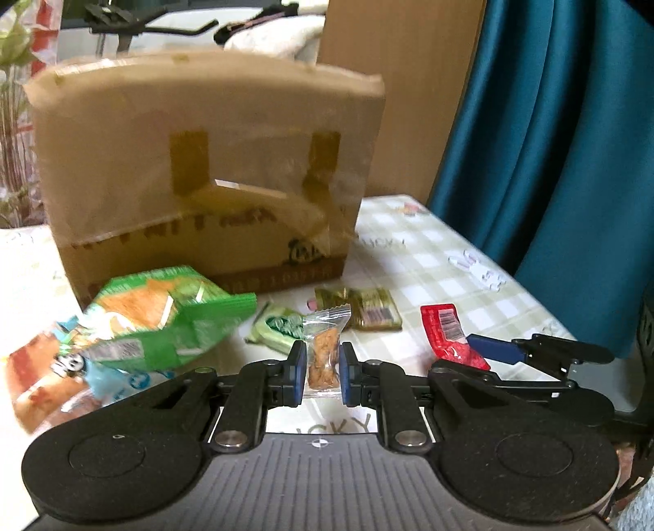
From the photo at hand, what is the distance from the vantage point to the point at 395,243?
469 mm

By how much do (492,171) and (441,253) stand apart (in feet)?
0.912

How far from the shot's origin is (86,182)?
152 millimetres

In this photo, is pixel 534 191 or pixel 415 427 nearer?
pixel 415 427

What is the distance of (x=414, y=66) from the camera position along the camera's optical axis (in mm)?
499

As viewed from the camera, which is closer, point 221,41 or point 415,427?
point 415,427

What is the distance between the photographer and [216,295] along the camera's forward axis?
0.619ft

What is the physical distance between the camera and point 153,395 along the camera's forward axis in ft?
0.240

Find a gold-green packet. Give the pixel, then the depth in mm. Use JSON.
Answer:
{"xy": [368, 313], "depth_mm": 326}

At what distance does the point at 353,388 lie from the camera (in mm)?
103

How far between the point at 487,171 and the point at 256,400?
0.677 meters

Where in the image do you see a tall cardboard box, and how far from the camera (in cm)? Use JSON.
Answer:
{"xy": [204, 180], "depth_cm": 19.4}

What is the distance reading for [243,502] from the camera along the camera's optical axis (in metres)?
0.041

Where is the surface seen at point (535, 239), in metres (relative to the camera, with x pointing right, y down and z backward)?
(0.375, -0.065, -0.449)

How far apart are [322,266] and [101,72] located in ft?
0.885

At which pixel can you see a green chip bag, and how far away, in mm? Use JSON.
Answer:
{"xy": [164, 319], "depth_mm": 160}

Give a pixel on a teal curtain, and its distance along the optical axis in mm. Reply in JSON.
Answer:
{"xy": [564, 143], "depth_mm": 398}

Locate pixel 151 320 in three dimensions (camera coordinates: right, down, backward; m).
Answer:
(-0.099, 0.026, -0.157)

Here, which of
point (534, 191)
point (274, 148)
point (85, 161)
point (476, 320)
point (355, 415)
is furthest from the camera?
point (534, 191)

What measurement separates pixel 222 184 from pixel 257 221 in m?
0.045

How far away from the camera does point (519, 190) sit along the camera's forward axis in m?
0.505
